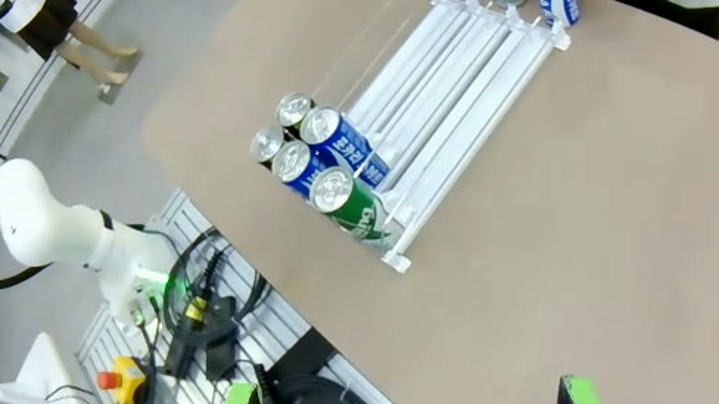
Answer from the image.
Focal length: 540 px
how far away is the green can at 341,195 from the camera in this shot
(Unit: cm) I'd estimate 54.6 centimeters.
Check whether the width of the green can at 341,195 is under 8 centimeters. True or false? True.
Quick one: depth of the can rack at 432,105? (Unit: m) About 0.716 meters.
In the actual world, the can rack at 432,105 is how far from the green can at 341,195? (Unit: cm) I get 23.5 centimeters.
